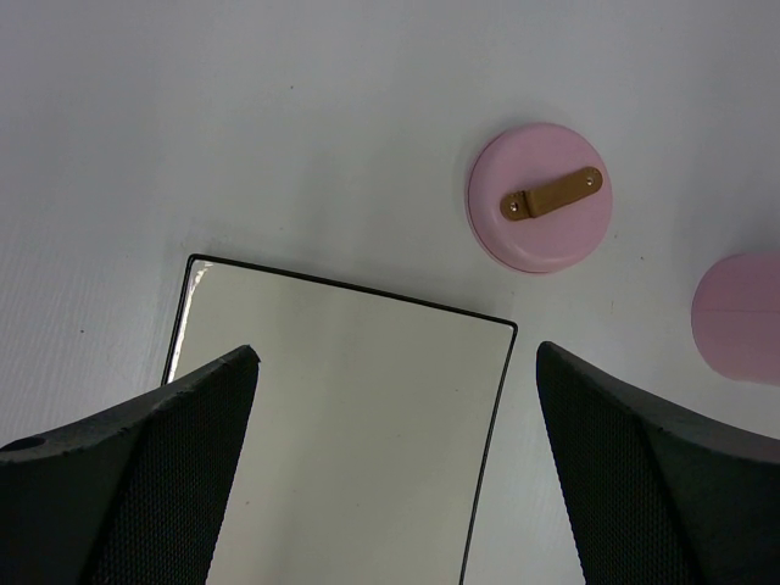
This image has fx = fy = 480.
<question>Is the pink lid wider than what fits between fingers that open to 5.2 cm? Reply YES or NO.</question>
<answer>YES</answer>
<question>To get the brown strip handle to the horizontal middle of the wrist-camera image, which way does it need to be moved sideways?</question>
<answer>Left</answer>
